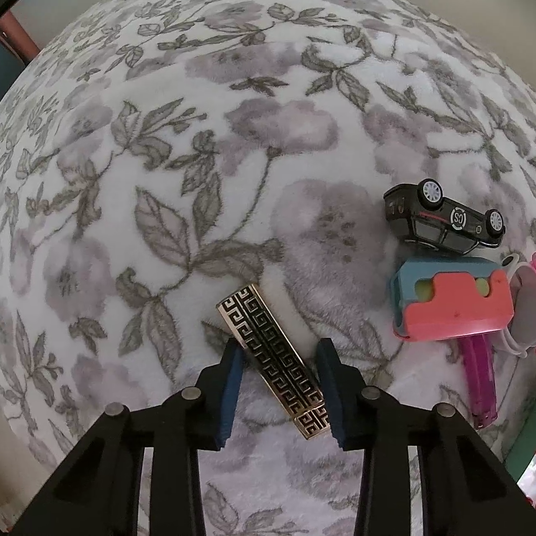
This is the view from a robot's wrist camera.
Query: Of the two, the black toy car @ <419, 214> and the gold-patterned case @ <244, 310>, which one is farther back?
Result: The gold-patterned case is further away.
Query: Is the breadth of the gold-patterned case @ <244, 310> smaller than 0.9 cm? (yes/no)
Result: No.
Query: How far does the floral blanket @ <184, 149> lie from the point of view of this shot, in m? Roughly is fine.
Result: Roughly 0.13 m.
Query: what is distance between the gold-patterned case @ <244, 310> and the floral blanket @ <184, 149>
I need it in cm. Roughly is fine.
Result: About 10 cm apart.
